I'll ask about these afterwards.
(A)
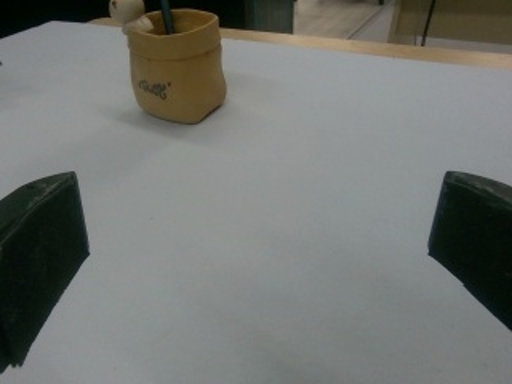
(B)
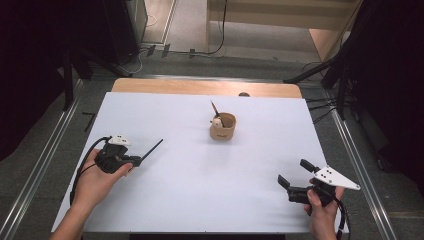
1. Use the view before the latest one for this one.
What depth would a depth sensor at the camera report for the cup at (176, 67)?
26.9 centimeters
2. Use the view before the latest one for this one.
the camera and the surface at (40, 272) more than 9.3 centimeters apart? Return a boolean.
False
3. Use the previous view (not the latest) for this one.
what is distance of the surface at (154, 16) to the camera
29.8 centimeters
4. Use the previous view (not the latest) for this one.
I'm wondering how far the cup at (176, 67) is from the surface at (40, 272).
23.2 centimeters
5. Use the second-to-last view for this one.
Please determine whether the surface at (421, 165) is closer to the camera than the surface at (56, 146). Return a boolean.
True
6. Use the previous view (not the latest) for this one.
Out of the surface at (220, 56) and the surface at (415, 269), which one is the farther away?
The surface at (220, 56)
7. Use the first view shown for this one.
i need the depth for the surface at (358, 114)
30.0 centimeters
